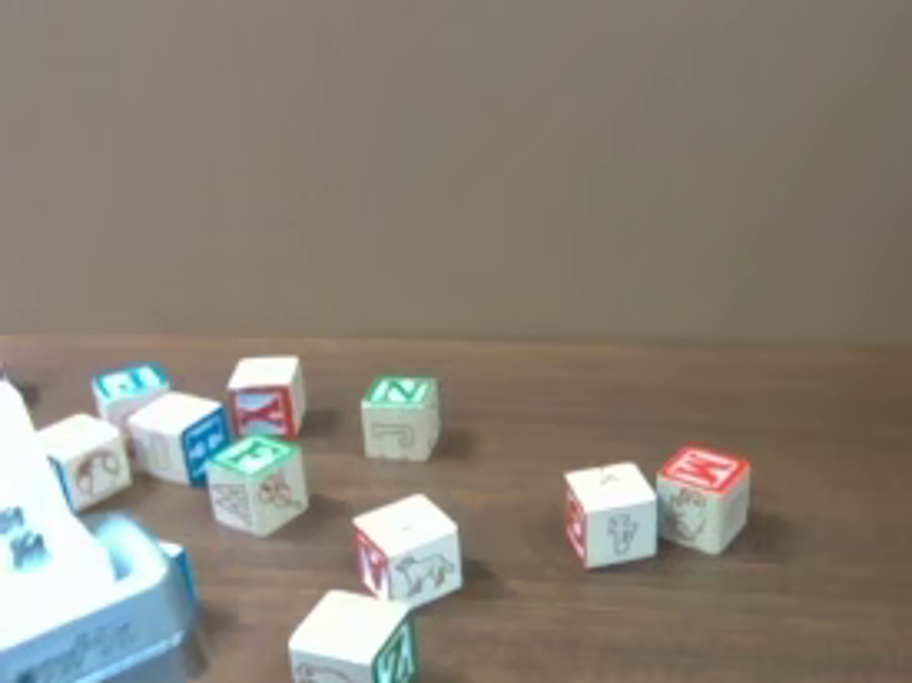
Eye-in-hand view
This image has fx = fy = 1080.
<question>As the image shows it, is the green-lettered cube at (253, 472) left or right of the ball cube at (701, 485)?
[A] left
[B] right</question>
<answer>[A]</answer>
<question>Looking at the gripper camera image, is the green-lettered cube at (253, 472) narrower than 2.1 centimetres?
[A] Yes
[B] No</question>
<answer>[B]</answer>
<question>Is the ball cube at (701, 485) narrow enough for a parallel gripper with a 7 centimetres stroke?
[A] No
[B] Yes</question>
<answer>[B]</answer>
